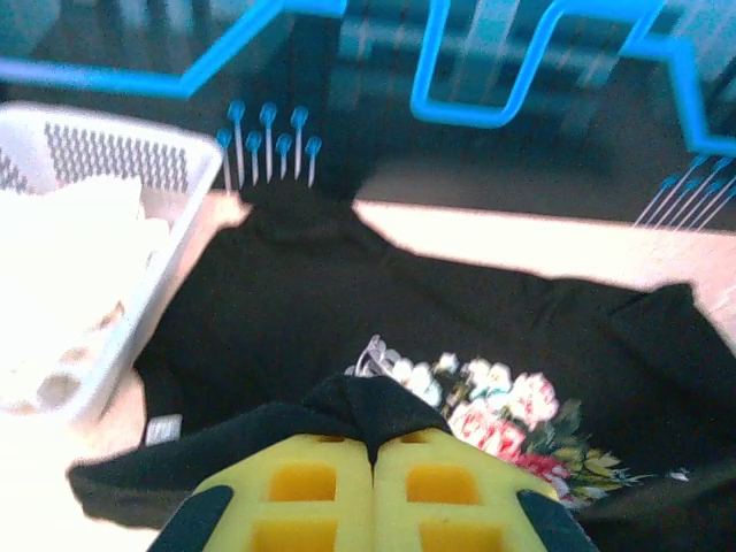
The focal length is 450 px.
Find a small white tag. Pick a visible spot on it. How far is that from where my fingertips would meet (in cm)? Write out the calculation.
Where the fingertips would meet: pixel (374, 439), depth ≈ 9.3 cm
Small white tag: pixel (165, 428), depth ≈ 40.3 cm
Forward = object depth − fingertip depth = 40.3 − 9.3 = 31.0 cm
Right of the fingertips ≈ -18.5 cm
Down from the fingertips ≈ 10.4 cm
Straight-line distance = √(forward² + right² + down²) = √(31.0² + (-18.5)² + 10.4²) = 37.6 cm
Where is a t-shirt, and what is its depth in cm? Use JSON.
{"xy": [596, 385], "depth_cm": 49.6}
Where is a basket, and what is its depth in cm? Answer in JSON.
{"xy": [54, 146], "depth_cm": 52.1}
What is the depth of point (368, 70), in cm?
49.3
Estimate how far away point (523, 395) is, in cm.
47.6
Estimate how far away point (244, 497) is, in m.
0.061
